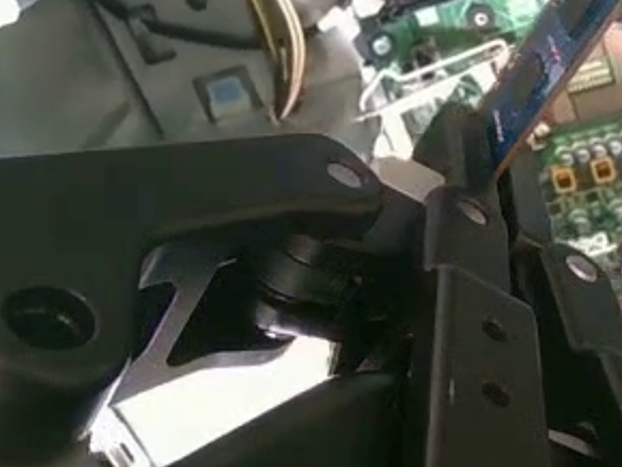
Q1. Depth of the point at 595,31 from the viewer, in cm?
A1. 12.9

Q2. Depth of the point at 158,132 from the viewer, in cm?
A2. 41.1

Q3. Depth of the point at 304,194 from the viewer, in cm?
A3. 10.4

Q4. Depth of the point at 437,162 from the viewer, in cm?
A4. 14.0

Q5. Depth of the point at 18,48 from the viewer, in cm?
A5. 30.7

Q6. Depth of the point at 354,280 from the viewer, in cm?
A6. 11.1

